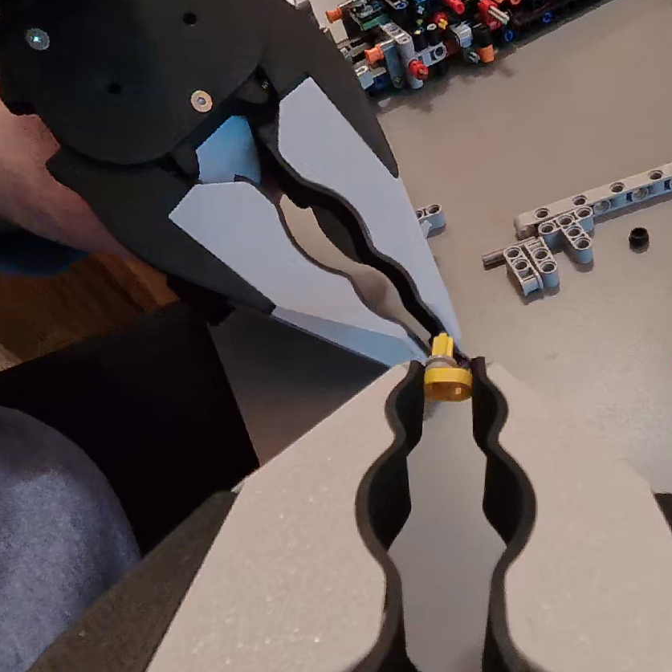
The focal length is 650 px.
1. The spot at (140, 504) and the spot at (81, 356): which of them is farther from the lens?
the spot at (81, 356)
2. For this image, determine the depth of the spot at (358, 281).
approx. 11.5 inches
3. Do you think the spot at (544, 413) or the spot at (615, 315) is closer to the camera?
the spot at (544, 413)
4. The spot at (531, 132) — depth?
approx. 12.5 inches
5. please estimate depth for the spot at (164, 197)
approx. 8.4 inches
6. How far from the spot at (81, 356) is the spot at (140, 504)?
approx. 5.0 inches
